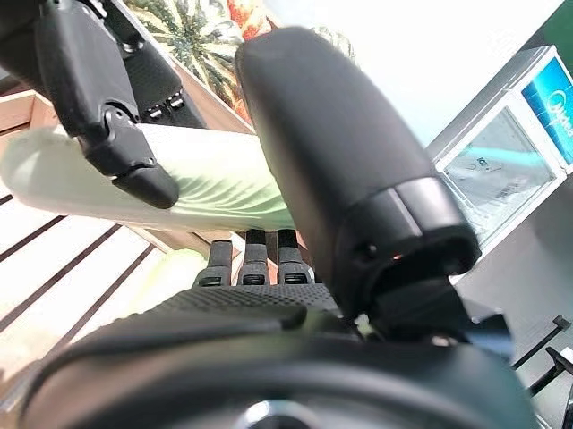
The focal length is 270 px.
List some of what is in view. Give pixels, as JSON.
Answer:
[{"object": "stalk", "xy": [207, 188]}]

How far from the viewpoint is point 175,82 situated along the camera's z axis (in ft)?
0.70
